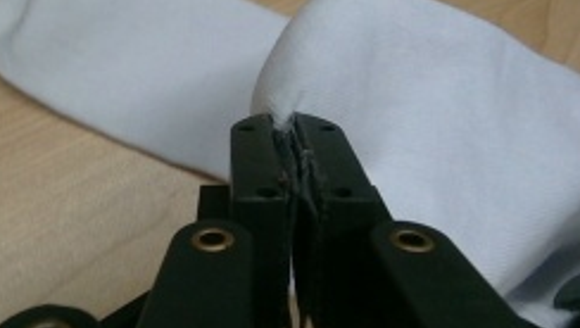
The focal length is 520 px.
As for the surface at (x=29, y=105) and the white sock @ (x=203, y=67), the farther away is the white sock @ (x=203, y=67).
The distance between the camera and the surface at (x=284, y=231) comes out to 8 cm.
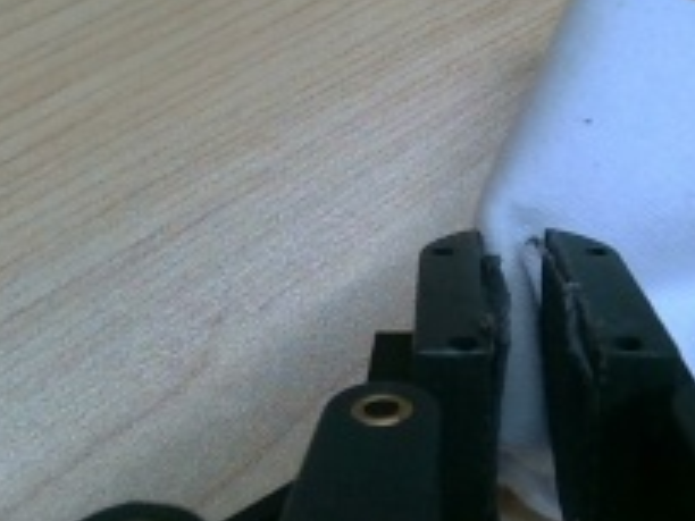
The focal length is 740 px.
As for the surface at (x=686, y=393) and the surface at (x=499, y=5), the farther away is the surface at (x=499, y=5).
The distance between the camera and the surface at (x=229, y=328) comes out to 11 cm.
